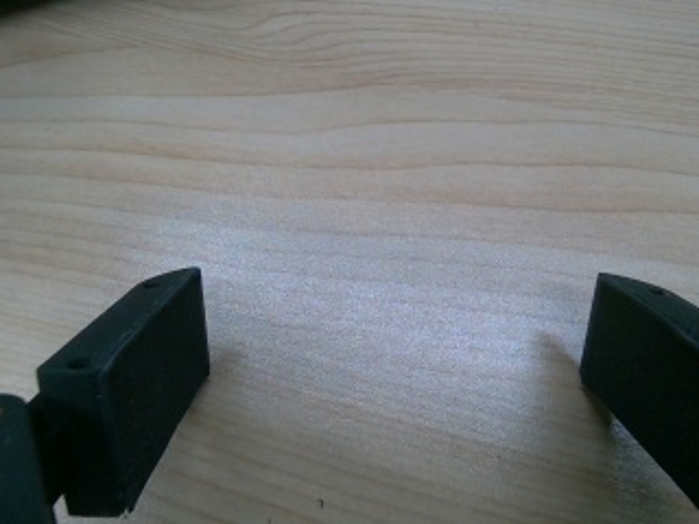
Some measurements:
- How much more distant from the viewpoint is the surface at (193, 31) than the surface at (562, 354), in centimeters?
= 4.4
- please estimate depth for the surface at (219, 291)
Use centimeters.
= 9.0
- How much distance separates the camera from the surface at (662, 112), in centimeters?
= 11.3
